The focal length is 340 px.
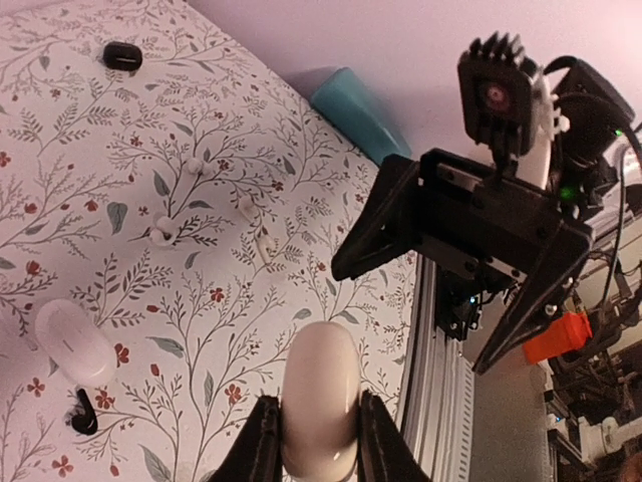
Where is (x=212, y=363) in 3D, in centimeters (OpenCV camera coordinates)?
(-8.5, 10.2, 25.5)

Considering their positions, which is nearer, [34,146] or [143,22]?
[34,146]

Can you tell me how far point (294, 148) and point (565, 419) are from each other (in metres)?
0.94

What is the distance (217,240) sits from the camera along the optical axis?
0.32m

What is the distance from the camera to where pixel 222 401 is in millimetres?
242

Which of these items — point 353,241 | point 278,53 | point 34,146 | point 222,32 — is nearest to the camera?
point 353,241

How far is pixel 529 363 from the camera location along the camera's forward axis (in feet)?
2.24

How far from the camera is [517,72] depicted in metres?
0.11

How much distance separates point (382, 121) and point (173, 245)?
0.46m

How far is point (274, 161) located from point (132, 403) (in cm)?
33.7

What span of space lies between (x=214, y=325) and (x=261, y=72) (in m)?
0.46

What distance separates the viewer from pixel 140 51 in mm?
354

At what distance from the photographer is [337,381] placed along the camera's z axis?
0.09 meters

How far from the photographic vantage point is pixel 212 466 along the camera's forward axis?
206mm

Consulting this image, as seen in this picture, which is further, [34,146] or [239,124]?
[239,124]

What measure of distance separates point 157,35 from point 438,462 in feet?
2.35

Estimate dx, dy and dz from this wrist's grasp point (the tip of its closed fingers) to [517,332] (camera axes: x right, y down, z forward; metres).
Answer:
(0.090, -0.008, 0.039)

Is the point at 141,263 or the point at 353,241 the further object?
the point at 141,263

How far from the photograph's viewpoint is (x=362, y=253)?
17.7 centimetres

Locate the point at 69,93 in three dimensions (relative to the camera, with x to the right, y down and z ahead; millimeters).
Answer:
(-268, -154, 280)

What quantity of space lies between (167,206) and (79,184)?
8.7cm

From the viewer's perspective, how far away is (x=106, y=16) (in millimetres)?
374

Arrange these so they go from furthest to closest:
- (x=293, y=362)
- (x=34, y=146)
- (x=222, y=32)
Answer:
(x=222, y=32) → (x=34, y=146) → (x=293, y=362)

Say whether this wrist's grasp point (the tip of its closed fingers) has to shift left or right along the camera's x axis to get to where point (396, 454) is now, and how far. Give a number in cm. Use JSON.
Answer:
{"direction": "right", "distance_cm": 1.7}

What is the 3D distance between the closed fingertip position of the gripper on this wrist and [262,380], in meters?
0.20

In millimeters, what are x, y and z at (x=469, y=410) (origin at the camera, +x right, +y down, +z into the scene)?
(229, 261, 437)

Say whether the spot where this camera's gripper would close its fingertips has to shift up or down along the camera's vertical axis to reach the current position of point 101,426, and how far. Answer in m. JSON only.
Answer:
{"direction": "down", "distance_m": 0.076}
